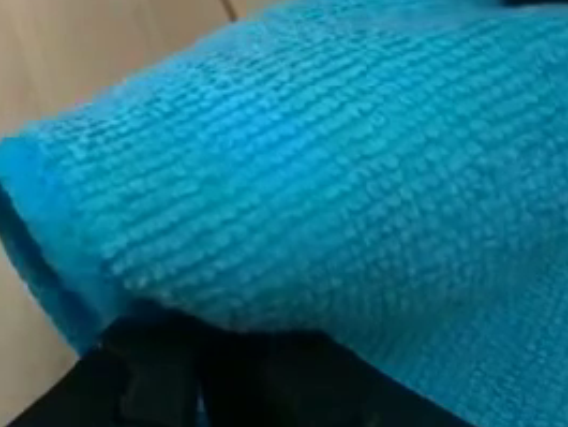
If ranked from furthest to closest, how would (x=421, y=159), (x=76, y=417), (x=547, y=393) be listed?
(x=547, y=393)
(x=421, y=159)
(x=76, y=417)

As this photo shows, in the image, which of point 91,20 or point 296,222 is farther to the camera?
point 91,20

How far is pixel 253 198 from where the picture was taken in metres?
0.08

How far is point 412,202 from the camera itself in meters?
0.08

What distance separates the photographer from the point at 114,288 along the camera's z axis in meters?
0.08

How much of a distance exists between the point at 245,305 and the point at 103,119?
0.089 ft

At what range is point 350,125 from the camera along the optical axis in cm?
8.1

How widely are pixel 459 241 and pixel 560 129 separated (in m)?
0.02

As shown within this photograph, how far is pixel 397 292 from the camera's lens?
0.276ft

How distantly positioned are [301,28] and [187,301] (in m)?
0.04

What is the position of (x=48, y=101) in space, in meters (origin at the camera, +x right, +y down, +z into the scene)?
(-0.043, -0.020, 0.121)

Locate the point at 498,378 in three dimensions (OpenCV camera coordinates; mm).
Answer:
(30, 24, 112)

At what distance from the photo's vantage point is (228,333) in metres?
0.08

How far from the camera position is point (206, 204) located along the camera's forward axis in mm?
76

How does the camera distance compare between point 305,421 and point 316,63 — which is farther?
point 316,63

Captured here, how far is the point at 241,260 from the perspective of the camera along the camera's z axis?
76 mm

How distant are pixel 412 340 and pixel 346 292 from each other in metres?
0.02

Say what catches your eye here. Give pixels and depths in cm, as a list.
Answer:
- blue cloth [408, 207]: 8.1 cm
